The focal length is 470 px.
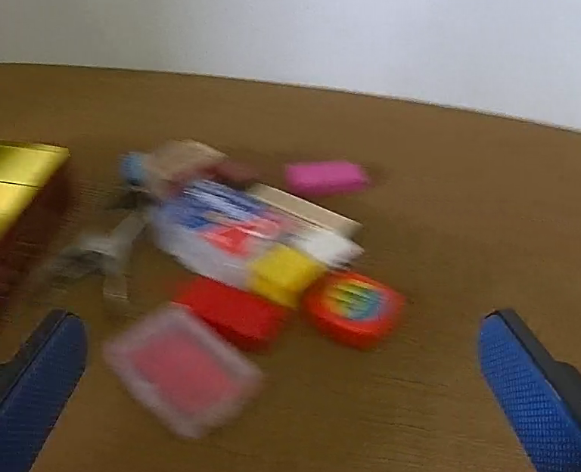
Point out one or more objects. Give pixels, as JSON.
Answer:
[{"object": "clear case", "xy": [184, 372]}]

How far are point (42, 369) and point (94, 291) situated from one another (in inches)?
9.19

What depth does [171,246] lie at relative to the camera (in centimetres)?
31.9

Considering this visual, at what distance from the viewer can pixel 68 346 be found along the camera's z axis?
0.315 ft

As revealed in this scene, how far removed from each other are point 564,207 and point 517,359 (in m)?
0.353

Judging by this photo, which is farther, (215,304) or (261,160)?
(261,160)

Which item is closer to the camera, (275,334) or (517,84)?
(275,334)

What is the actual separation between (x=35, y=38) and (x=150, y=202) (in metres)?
0.514

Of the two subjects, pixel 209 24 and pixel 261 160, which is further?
pixel 209 24

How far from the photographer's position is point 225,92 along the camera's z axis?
1.876 ft

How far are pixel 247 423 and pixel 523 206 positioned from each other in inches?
11.70

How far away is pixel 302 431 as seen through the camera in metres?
0.228

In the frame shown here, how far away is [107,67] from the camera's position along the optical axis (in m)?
0.633

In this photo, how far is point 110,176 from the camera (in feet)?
1.370

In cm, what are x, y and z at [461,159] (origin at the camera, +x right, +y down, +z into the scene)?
(17.1, -7.3, 43.9)

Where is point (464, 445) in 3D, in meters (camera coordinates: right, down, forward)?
(0.090, 0.112, 0.215)

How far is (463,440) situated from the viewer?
218 millimetres

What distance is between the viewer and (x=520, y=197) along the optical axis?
1.274ft
